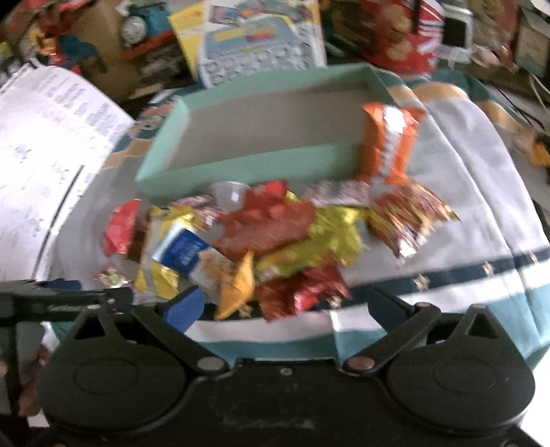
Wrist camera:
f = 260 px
Prompt: Looking at this photo, what's the depth of the surface at (317,222)? No need to be exact.
Response: 10 inches

Prompt: Quick one: the surface at (202,36) or the surface at (486,265), which is farther out from the camera?
Response: the surface at (202,36)

Prompt: Can you see whether the surface at (467,200) or the surface at (424,141) is farther from the camera?
Response: the surface at (424,141)

Prompt: Let me know whether the surface at (449,277) is farther from the camera than 3.9 inches. (yes/no)
Response: yes

